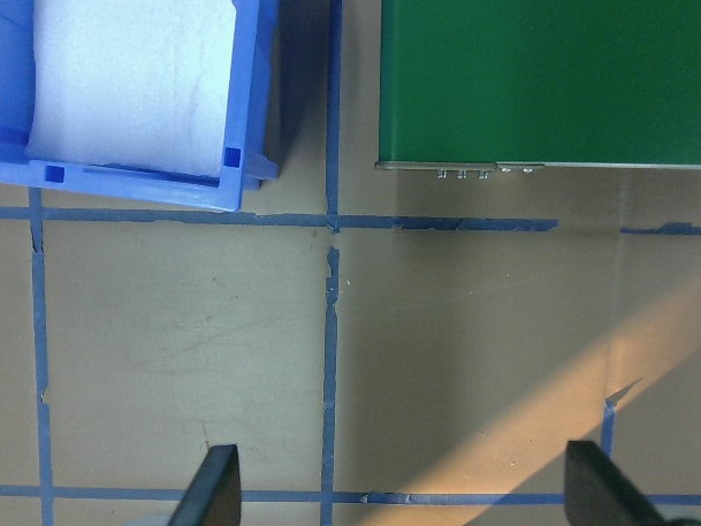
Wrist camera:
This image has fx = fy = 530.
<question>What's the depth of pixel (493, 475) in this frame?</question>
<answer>roughly 18.2 in</answer>
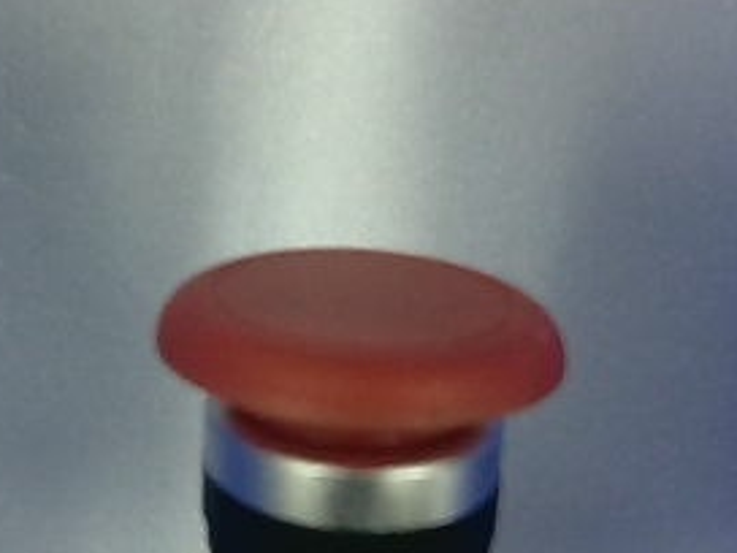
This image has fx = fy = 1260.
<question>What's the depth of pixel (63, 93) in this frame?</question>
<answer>roughly 7.2 in</answer>
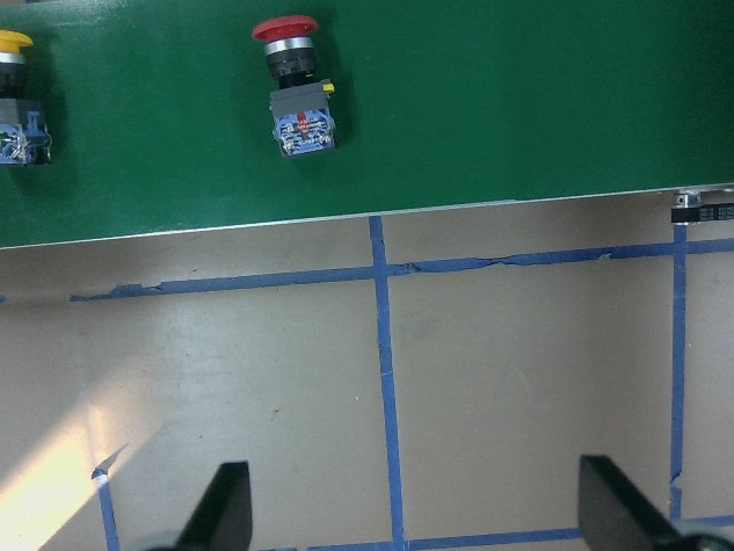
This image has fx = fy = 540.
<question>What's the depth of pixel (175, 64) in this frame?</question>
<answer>roughly 13.3 in</answer>
